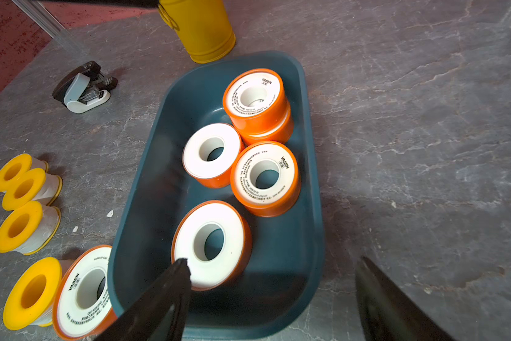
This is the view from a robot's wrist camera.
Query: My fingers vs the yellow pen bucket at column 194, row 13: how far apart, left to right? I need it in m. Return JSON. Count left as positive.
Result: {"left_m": 0.113}
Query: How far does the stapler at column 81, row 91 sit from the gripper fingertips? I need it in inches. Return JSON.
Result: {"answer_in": 17.4}
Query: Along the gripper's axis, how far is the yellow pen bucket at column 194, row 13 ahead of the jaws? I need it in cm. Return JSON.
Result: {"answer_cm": 29.5}
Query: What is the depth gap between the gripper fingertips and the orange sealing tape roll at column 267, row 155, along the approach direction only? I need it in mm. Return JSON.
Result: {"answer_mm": 132}
